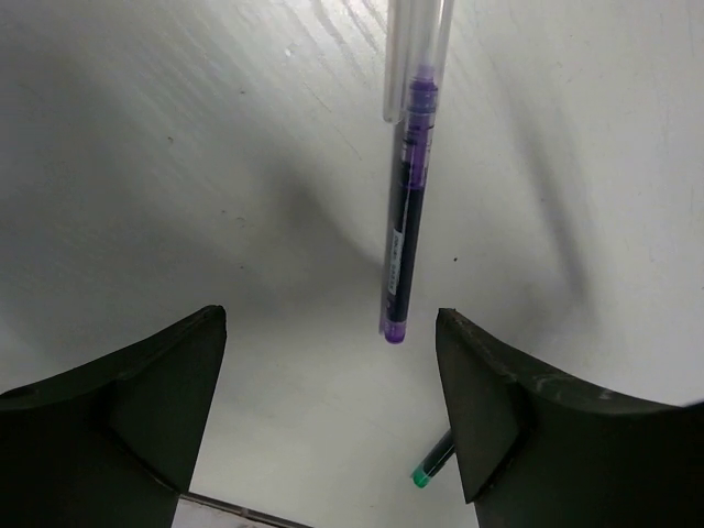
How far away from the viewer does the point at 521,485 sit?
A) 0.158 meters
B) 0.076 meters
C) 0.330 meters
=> B
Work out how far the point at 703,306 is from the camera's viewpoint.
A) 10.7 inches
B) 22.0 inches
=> A
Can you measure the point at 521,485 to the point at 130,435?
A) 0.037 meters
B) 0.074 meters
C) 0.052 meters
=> B
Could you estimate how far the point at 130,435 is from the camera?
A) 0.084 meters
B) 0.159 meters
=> A
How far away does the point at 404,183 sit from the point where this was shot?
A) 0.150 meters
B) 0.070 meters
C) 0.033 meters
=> A
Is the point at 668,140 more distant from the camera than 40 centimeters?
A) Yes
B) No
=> B
